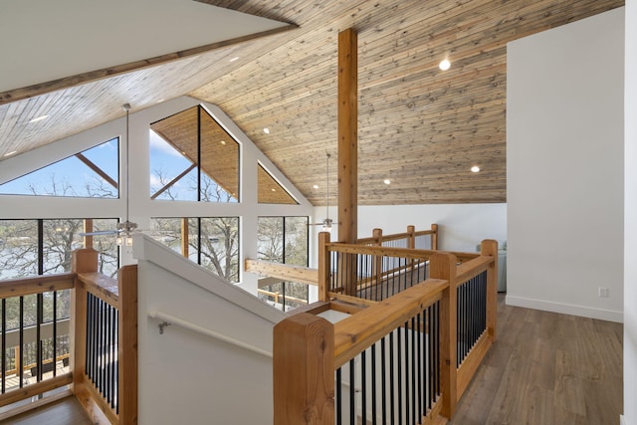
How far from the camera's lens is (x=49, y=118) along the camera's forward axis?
362 centimetres

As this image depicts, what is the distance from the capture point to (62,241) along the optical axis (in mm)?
5855

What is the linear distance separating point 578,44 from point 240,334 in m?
4.96

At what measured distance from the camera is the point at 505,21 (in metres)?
4.04

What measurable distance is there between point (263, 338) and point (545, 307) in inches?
145

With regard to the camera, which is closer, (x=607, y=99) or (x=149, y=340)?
(x=149, y=340)

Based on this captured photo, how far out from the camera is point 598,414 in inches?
76.3

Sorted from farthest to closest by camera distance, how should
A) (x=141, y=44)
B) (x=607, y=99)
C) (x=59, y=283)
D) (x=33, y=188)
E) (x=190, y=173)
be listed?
(x=190, y=173), (x=33, y=188), (x=607, y=99), (x=141, y=44), (x=59, y=283)

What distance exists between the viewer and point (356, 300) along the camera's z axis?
13.8 feet

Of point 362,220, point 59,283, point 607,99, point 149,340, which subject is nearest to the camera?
point 149,340

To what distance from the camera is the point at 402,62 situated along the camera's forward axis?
16.4ft

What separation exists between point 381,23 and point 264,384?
15.0 ft

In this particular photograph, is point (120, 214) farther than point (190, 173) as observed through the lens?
No

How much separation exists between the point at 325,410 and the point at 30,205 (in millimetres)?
6952

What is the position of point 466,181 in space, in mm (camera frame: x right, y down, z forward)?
(3336, -696, 6879)

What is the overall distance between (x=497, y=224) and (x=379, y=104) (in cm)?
393

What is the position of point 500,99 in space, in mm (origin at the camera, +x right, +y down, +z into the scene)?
(3019, -1886, 5066)

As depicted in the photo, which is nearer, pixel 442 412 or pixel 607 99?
pixel 442 412

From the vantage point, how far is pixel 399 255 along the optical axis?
12.1 feet

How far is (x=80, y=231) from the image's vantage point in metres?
6.01

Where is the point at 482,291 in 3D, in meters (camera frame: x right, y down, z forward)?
(1.50, 0.72, 2.79)

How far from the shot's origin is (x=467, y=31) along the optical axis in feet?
14.1

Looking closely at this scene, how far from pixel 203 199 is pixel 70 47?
6.10m
